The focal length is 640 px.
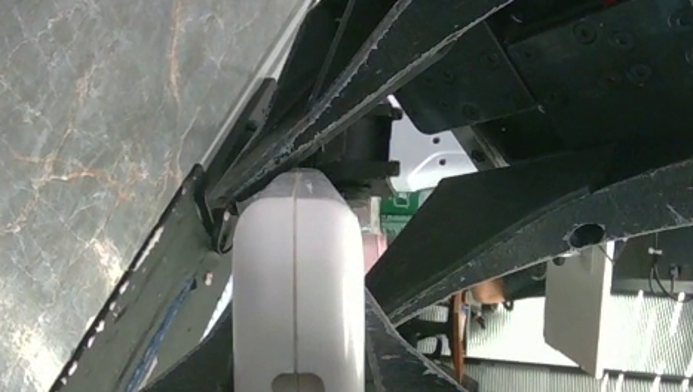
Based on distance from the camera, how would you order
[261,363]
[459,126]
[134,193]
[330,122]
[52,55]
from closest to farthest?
[261,363] → [330,122] → [459,126] → [52,55] → [134,193]

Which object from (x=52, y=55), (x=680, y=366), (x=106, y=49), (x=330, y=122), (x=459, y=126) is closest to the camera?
(x=330, y=122)

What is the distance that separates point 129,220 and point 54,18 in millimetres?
138

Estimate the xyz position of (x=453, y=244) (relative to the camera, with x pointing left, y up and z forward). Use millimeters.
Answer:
(-31, -14, 192)

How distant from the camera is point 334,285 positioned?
0.252 ft

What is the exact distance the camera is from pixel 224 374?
0.299 feet

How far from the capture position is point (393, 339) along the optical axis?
0.108m

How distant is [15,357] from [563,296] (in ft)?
3.444

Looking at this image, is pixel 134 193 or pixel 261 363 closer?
pixel 261 363

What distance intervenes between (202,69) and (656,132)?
409mm

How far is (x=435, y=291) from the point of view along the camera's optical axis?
0.603 ft

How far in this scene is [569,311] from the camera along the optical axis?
1.181 m

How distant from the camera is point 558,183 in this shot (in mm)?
185

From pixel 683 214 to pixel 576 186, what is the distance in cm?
2.7

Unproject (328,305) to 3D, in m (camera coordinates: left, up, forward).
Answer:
(0.002, -0.013, 0.076)

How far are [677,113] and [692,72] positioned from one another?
13mm

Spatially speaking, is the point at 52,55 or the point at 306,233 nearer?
the point at 306,233

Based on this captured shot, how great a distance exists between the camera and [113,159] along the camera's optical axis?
403mm

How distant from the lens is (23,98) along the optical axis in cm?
32.6

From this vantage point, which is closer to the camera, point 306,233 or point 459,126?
point 306,233

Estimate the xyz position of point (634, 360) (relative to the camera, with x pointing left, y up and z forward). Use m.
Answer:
(-1.938, -1.111, 4.401)

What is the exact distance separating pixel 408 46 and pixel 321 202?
9.1cm

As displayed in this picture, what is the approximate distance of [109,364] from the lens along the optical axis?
0.401 meters
